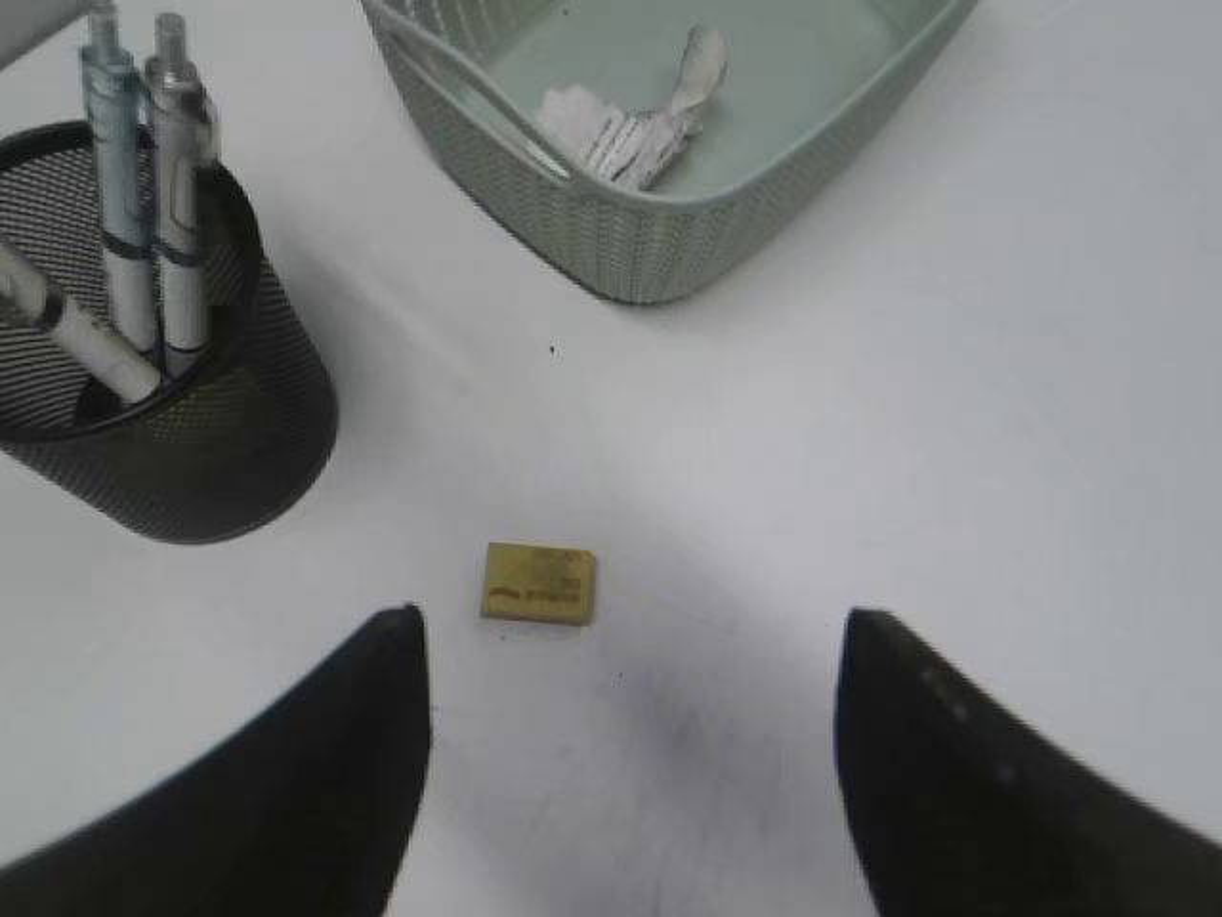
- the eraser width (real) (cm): 2.2
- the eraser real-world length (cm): 3.3
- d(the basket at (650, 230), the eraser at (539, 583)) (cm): 11.0
